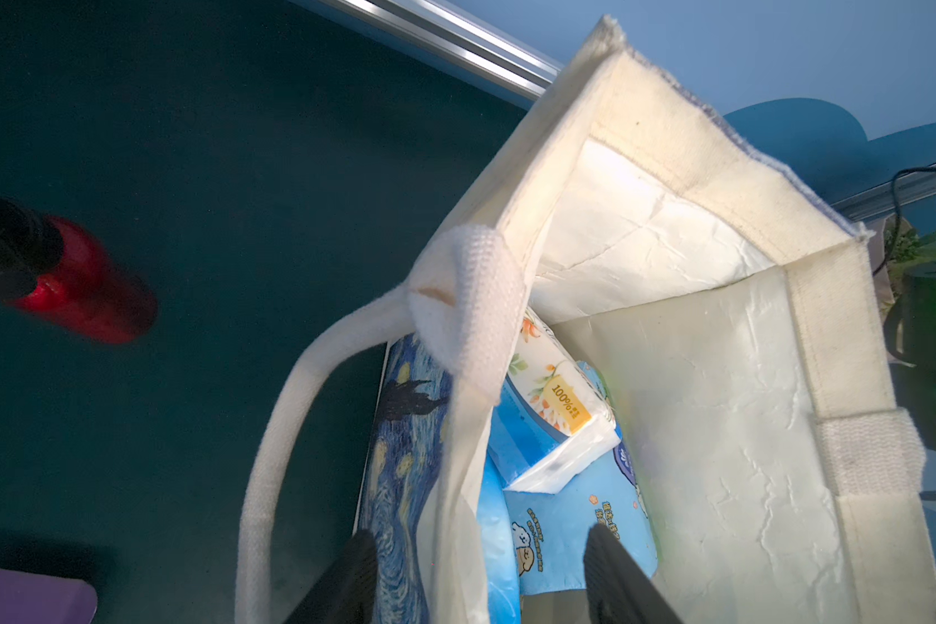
How far is the canvas bag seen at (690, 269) from the tool's pointing line, up or down, in the wrist camera image? (in cm) Reply in plain English. To line the gripper up with the canvas bag in its own frame, it must move 1.6 cm up.
Along the gripper's forward direction, how far do the fingertips have left to the canvas bag? (in cm) Reply in plain English. For the fingertips to be even with the canvas bag, the arm must advance 13.4 cm.
Is the canvas bag leftwards compared to the claw? Answer yes or no. No.
